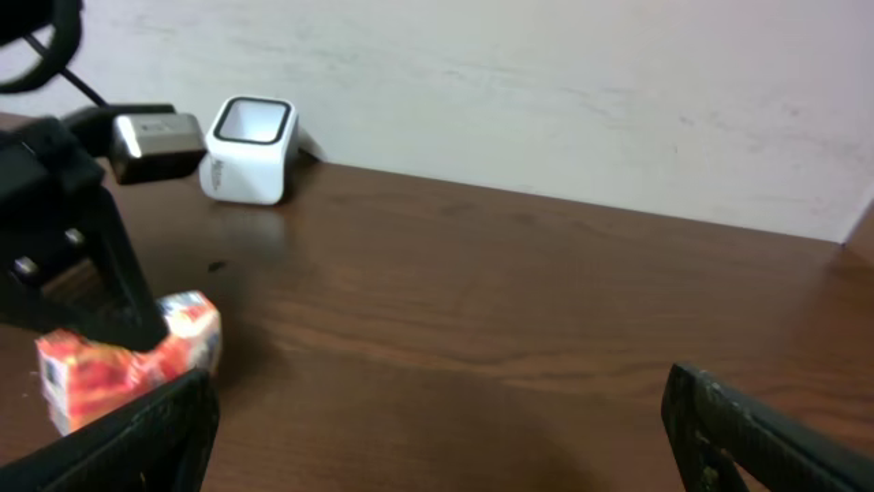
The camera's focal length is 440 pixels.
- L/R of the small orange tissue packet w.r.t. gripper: Left
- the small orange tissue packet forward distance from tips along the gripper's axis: 75 mm
